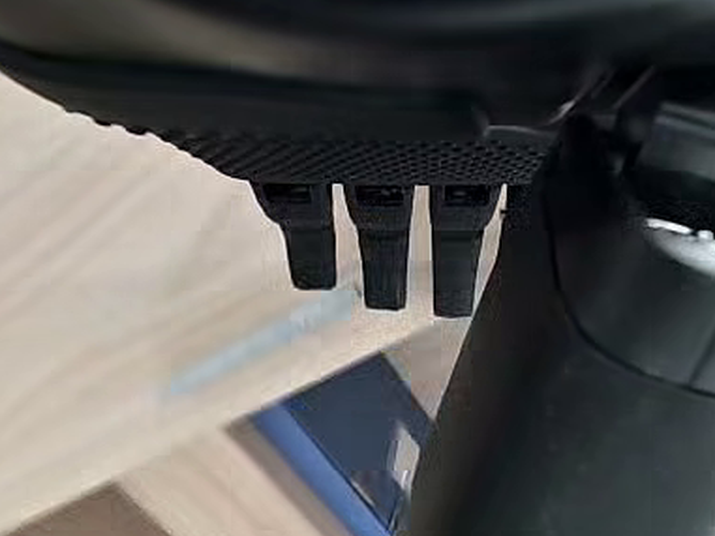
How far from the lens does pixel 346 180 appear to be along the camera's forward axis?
106 mm

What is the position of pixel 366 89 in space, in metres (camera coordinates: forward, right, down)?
(0.057, 0.001, -0.017)

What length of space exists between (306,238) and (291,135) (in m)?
0.10

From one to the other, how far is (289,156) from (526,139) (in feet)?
0.14

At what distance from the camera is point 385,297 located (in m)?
0.19

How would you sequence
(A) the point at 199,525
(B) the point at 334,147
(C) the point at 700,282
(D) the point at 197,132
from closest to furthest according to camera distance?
(C) the point at 700,282 < (D) the point at 197,132 < (B) the point at 334,147 < (A) the point at 199,525

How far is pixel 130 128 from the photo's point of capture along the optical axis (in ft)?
0.23

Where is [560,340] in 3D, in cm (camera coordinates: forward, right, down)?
(5.5, 2.1, 0.7)

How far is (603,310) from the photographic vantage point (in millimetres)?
52

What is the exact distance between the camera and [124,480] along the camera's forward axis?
1.155 ft

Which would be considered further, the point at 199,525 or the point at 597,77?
the point at 199,525

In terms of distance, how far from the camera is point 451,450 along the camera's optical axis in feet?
0.23

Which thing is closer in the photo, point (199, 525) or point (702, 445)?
point (702, 445)

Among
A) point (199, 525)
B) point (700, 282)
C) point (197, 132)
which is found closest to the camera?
point (700, 282)

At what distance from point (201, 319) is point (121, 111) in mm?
207

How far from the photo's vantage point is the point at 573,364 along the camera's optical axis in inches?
2.16

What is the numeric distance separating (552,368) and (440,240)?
105 mm

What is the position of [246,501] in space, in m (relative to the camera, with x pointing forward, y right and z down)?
(0.405, -0.075, 0.162)

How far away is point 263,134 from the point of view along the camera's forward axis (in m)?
0.07

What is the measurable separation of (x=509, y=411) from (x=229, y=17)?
47mm

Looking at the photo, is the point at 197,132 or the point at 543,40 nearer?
the point at 543,40

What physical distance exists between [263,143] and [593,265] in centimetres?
5.5

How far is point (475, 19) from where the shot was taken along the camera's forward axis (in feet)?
0.16
